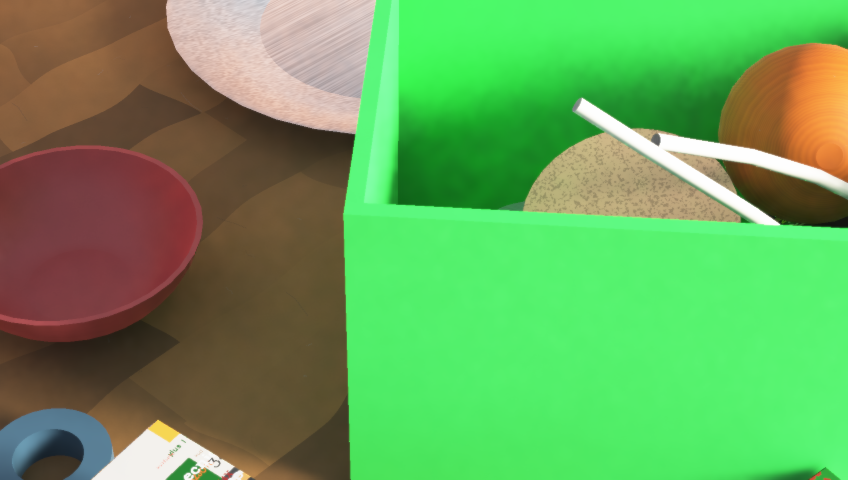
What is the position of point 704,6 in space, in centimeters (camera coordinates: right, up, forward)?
(13.6, 11.3, 74.3)

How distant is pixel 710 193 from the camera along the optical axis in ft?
2.06

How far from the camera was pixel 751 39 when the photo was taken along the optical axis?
754mm

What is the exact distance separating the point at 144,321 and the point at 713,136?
30.9 centimetres

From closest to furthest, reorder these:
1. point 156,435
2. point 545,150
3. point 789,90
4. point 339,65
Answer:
point 156,435
point 789,90
point 545,150
point 339,65

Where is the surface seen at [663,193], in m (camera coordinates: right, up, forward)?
(0.107, 0.021, 0.687)

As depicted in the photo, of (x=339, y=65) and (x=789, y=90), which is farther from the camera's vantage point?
(x=339, y=65)

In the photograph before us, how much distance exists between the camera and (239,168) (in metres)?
0.87

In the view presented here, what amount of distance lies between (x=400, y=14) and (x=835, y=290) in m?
0.27

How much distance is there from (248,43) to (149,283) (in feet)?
0.70

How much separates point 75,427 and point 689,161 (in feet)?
1.00

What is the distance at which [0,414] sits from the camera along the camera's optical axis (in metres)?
0.73

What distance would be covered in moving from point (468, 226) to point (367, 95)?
0.289 ft

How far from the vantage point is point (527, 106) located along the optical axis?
0.79 m

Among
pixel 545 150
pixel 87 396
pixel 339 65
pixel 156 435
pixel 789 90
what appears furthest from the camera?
pixel 339 65

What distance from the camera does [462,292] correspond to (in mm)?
614

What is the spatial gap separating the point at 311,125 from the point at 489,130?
0.380 ft

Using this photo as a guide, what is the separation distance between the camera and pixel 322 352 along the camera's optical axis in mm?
767

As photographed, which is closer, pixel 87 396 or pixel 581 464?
pixel 581 464

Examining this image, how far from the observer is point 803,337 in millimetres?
619

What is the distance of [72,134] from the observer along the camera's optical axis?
0.89 m

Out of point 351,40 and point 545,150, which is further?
point 351,40

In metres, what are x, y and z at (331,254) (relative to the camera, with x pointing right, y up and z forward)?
(-0.050, -0.008, 0.820)
